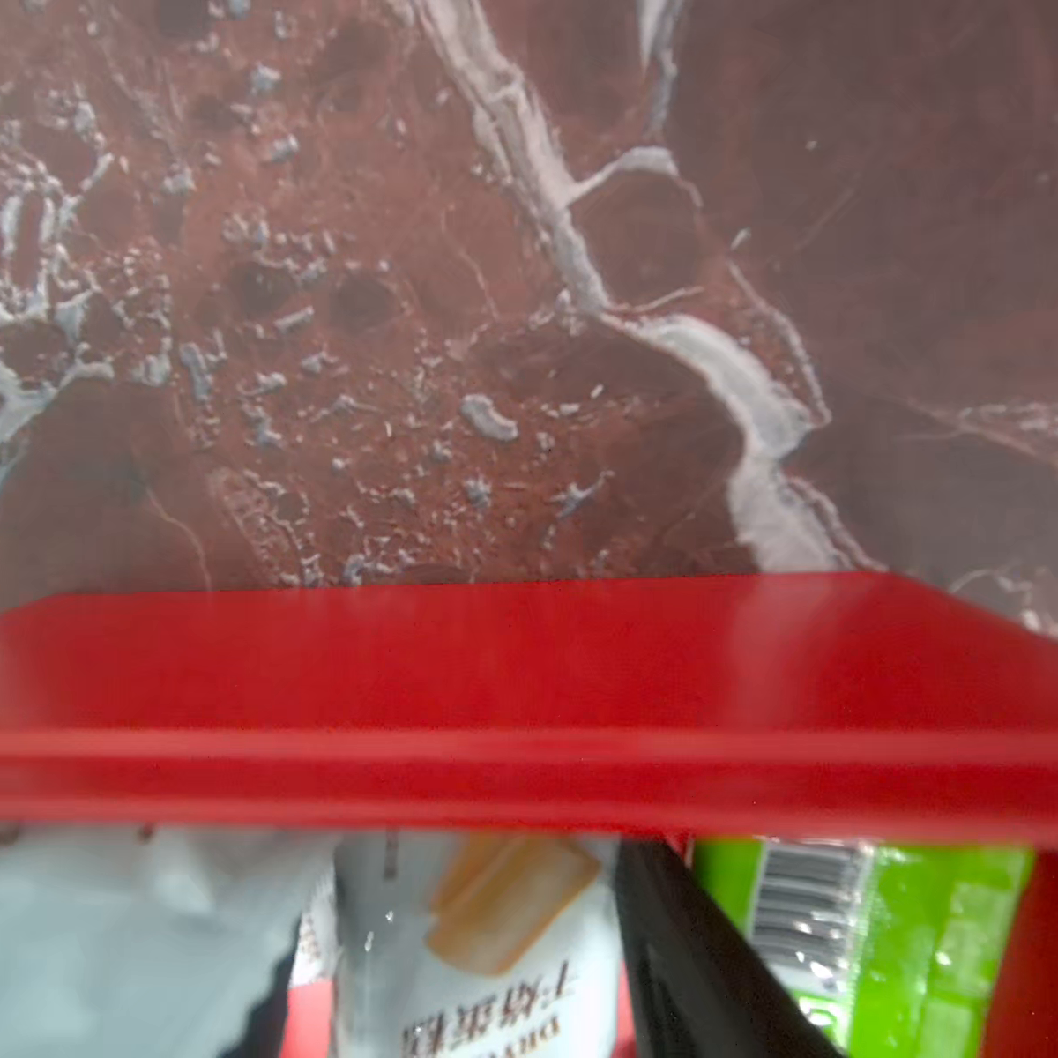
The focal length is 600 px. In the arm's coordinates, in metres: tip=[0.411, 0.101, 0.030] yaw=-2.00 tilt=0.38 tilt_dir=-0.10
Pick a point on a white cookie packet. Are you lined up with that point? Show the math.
White cookie packet: pixel (475, 962)
Going straight down, the gripper lands at: (459, 859)
Error right in the image ~ 0.004 m
Error up in the image ~ -0.013 m
Image right, in the arm's axes = (cos(yaw), sin(yaw)) = (cos(-2.00), sin(-2.00)) = (-0.416, -0.909)
Image up, in the arm's axes = (-sin(yaw), cos(yaw)) = (0.909, -0.416)
Move = error right * image right + error up * image up = 0.004 * (-0.416, -0.909) + (-0.013) * (0.909, -0.416) = (-0.013, 0.002) m
New position = tip + move = (0.411, 0.101) + (-0.013, 0.002) = (0.398, 0.103) m
Length of the move = sqrt((-0.013)**2 + 0.002**2) = 0.013 m
Lined up (within 0.02 m)? 0.013 < 0.02, so yes
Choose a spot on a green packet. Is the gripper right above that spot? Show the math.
Green packet: pixel (907, 935)
Going straight down, the gripper lands at: (459, 859)
Error right in the image ~ 0.066 m
Error up in the image ~ -0.006 m
Image right, in the arm's axes = (cos(yaw), sin(yaw)) = (cos(-2.00), sin(-2.00)) = (-0.416, -0.909)
Image up, in the arm's axes = (-sin(yaw), cos(yaw)) = (0.909, -0.416)
Move = error right * image right + error up * image up = 0.066 * (-0.416, -0.909) + (-0.006) * (0.909, -0.416) = (-0.033, -0.057) m
New position = tip + move = (0.411, 0.101) + (-0.033, -0.057) = (0.378, 0.044) m
Length of the move = sqrt((-0.033)**2 + (-0.057)**2) = 0.066 m
Lined up (within 0.02 m)? 0.066 >= 0.02, so no
